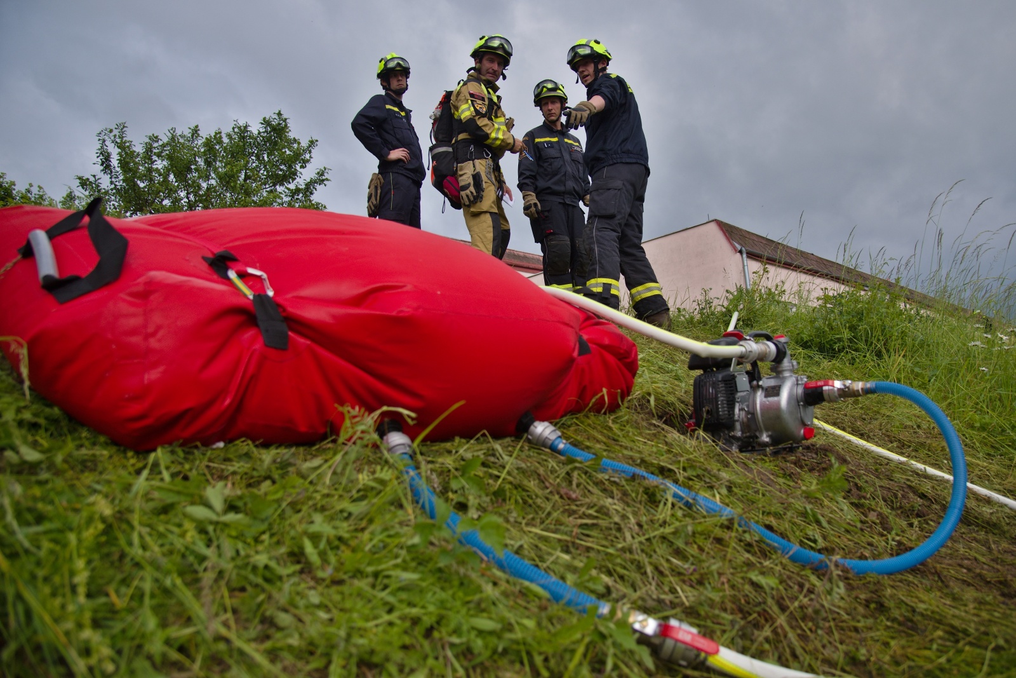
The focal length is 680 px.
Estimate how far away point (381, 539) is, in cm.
111.0
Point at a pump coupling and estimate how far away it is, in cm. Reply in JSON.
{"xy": [835, 391], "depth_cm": 164.4}
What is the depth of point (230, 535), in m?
1.065
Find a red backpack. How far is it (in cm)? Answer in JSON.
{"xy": [444, 152], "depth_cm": 380.7}
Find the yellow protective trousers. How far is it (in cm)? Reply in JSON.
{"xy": [487, 211], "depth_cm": 373.9}
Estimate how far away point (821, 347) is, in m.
3.581
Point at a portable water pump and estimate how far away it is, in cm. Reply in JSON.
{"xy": [759, 396], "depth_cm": 171.8}
